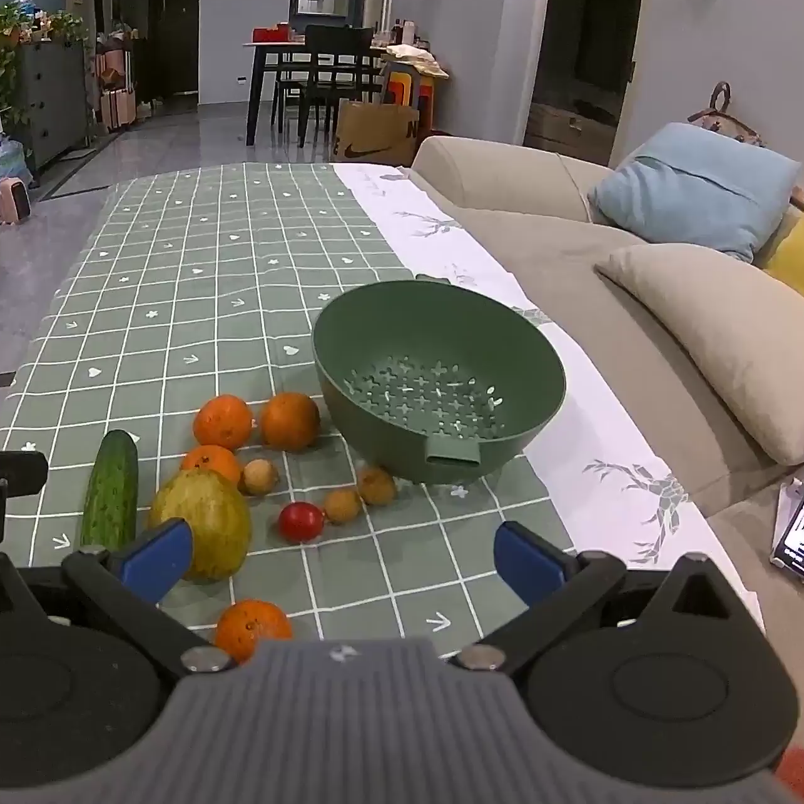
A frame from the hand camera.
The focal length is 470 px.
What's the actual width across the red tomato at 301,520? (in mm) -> Somewhere near 30 millimetres.
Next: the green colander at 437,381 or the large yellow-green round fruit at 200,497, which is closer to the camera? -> That's the large yellow-green round fruit.
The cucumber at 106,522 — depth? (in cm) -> 26.2 centimetres.
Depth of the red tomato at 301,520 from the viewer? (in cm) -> It's 29.4 centimetres away.
